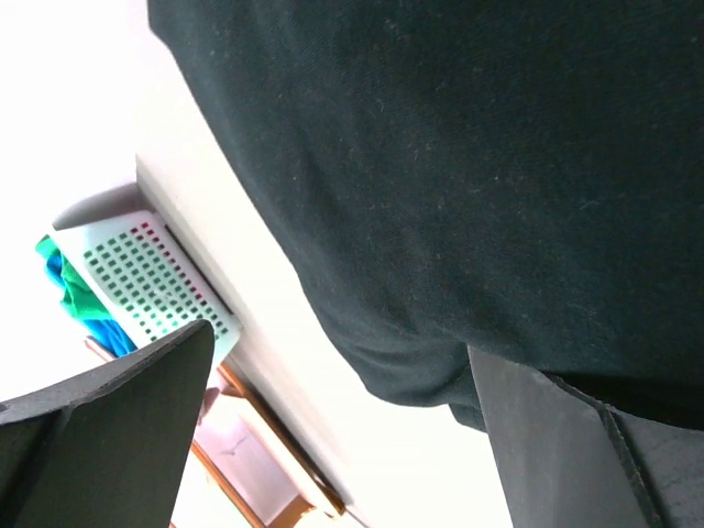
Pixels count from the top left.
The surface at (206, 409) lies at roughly 65.2 cm from the camera.
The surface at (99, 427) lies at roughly 8.0 cm from the camera.
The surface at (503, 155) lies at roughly 8.0 cm from the camera.
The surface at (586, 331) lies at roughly 8.4 cm from the camera.
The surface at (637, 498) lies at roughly 6.5 cm from the camera.
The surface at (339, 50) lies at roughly 9.7 cm from the camera.
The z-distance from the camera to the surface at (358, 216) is 12.3 cm.
